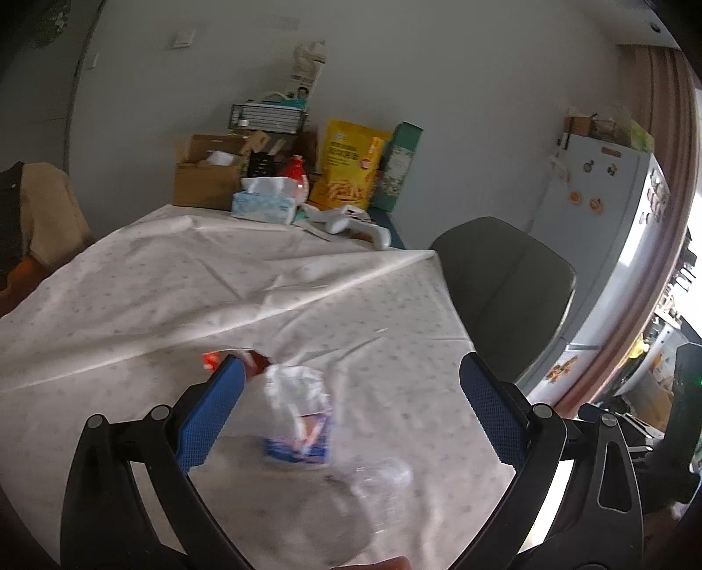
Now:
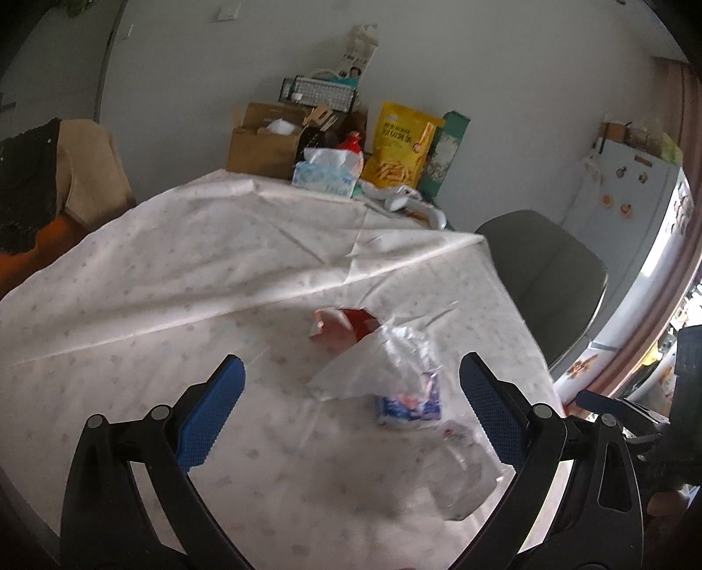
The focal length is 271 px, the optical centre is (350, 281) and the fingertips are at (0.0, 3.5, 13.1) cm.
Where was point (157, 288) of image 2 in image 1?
[93, 330]
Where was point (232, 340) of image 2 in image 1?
[145, 379]
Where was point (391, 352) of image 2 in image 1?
[272, 395]
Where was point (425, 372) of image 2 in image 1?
[310, 414]
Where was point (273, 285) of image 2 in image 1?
[184, 326]
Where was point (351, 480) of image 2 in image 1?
[232, 511]
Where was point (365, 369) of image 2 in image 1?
[249, 410]
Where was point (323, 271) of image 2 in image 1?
[234, 309]
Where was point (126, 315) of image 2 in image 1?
[68, 356]
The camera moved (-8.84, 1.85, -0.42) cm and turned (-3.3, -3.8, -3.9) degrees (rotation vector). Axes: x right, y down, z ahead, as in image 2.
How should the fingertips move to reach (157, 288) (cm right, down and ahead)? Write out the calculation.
In image 1: (93, 330)
Lens distortion: too large to triangulate
Depth ≈ 22.7 cm
Right of the camera ≈ -19.9 cm
Down from the camera ≈ 0.8 cm
From the fingertips = (right, down, depth) − fingertips = (-19.9, 0.8, 22.7) − (0.0, 3.5, 13.1) = (-19.9, -2.7, 9.6) cm
Is that point where the fingertips would close? no
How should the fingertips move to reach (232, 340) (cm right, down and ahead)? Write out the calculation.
In image 1: (145, 379)
Lens distortion: too large to triangulate
Depth ≈ 21.6 cm
Right of the camera ≈ -10.3 cm
Down from the camera ≈ 5.2 cm
From the fingertips = (right, down, depth) − fingertips = (-10.3, 5.2, 21.6) − (0.0, 3.5, 13.1) = (-10.3, 1.7, 8.5) cm
Is that point where the fingertips would close? no
